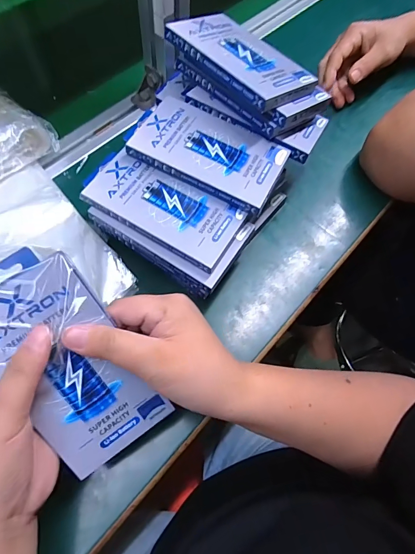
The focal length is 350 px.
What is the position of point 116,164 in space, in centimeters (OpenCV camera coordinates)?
(-8.4, -10.4, 32.7)

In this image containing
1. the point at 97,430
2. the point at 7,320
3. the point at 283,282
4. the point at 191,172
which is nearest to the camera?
the point at 7,320

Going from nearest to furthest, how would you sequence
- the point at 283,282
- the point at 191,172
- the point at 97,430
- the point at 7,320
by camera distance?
the point at 7,320, the point at 97,430, the point at 191,172, the point at 283,282

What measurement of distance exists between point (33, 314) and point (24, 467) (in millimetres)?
88

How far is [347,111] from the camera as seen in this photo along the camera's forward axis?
475mm

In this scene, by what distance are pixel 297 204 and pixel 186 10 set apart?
243 millimetres

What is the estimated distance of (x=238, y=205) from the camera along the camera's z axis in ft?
1.04

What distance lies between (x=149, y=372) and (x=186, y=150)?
0.657ft

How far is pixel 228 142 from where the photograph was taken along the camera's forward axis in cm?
33.1

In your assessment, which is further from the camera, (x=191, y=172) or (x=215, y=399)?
(x=191, y=172)

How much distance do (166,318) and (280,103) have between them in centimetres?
21.7

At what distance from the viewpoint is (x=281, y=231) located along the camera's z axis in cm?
39.0

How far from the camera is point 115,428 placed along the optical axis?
0.791 ft

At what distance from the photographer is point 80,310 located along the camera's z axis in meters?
0.23

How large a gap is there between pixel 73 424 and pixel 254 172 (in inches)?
9.70

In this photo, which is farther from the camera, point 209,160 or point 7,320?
point 209,160

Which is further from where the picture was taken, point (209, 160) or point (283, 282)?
point (283, 282)

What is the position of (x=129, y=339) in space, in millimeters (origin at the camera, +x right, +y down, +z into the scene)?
(-49, 39, 224)

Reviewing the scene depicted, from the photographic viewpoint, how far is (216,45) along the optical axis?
1.082 feet

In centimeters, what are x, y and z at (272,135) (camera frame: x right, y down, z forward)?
(6.0, -13.1, 32.9)

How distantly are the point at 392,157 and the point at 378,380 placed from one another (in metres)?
0.23

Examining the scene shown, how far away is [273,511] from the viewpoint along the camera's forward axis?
0.26 m

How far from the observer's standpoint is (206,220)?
309 millimetres
